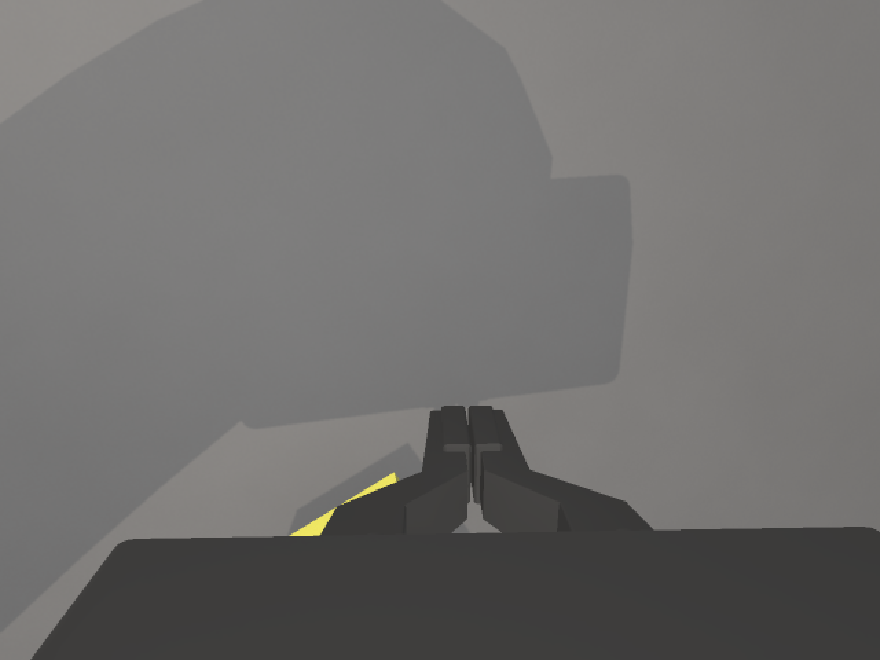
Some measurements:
- Is point (238, 245) left or right of the gripper, and by how much?
A: left: 5.4 cm
B: right: 5.4 cm
- A: left: 5.4 cm
- Depth estimate for point (191, 329), please.
A: 14.1 cm
B: 55.0 cm
C: 27.9 cm
- A: 14.1 cm
- Estimate the sideways and vertical offset of point (598, 204) from the gripper's line of sight.
A: left: 3.5 cm and down: 5.2 cm
B: right: 3.5 cm and down: 5.2 cm
C: left: 3.5 cm and up: 5.2 cm
D: right: 3.5 cm and up: 5.2 cm
- D: right: 3.5 cm and up: 5.2 cm
- Work out how much the end effector should move sideways and vertically to point at point (191, 329).
A: right: 6.6 cm and down: 2.5 cm
B: left: 6.6 cm and up: 2.5 cm
C: left: 6.6 cm and down: 2.5 cm
D: right: 6.6 cm and up: 2.5 cm
- B: left: 6.6 cm and up: 2.5 cm
- In the image, to point at point (238, 245), up or down for the end effector?
A: up
B: down
- A: up
- How far in front of the end effector tip, along its axis, is point (238, 245)?
- 0.9 cm.
